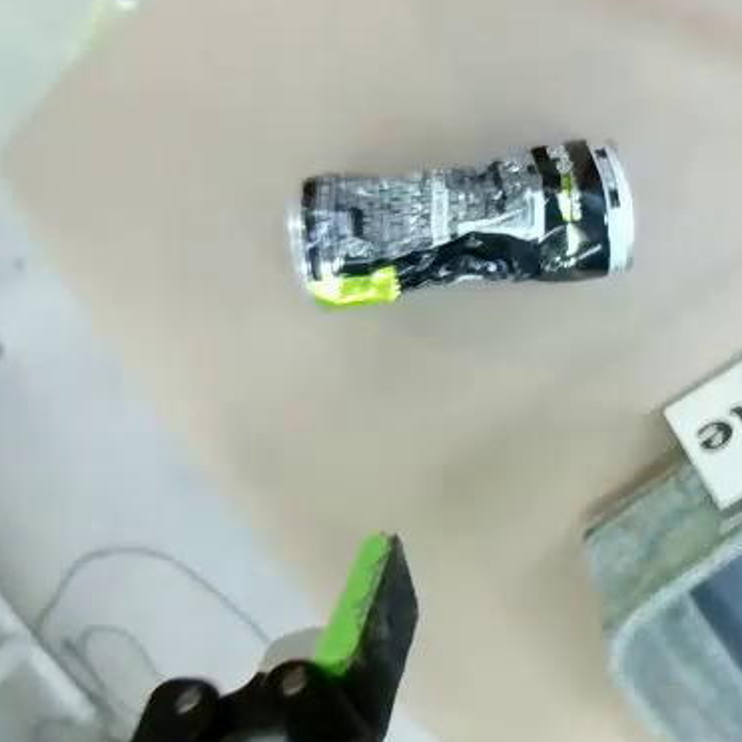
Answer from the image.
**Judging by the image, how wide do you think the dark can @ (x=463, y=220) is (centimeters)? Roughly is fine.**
To fit around the dark can @ (x=463, y=220), the fingers should spread 5 centimeters.

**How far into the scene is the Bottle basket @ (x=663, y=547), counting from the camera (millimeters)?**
In camera coordinates, the Bottle basket @ (x=663, y=547) has a depth of 275 millimeters.

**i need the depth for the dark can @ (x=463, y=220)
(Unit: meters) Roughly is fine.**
Measured from the camera, the dark can @ (x=463, y=220) is 0.27 meters away.

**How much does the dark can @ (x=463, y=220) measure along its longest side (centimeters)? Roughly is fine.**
The length of the dark can @ (x=463, y=220) is about 13 centimeters.

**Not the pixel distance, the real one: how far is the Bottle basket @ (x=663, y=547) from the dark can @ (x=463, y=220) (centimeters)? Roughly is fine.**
Measured point to point, the Bottle basket @ (x=663, y=547) and the dark can @ (x=463, y=220) are 15 centimeters apart.

